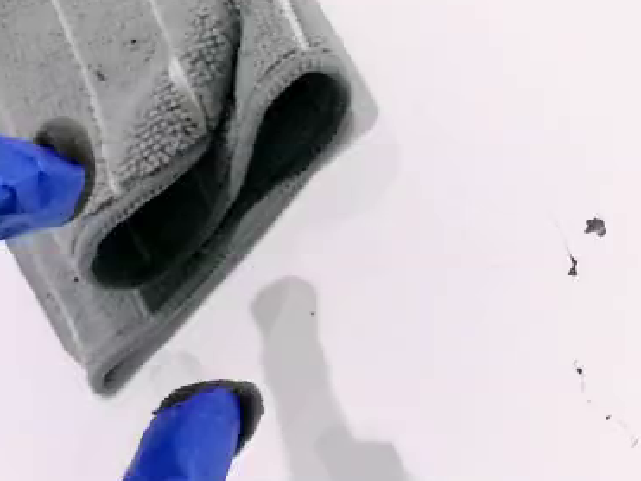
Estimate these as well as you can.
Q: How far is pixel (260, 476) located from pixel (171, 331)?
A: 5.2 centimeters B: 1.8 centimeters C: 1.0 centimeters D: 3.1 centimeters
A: A
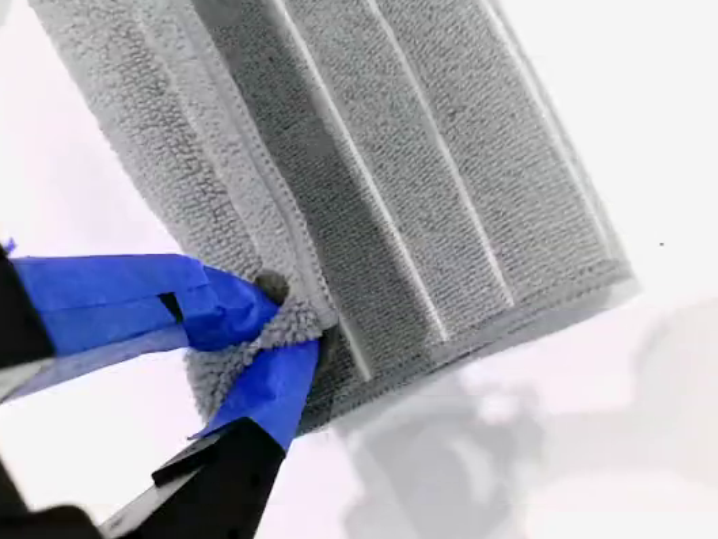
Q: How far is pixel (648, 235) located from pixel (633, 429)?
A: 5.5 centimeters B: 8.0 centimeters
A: A
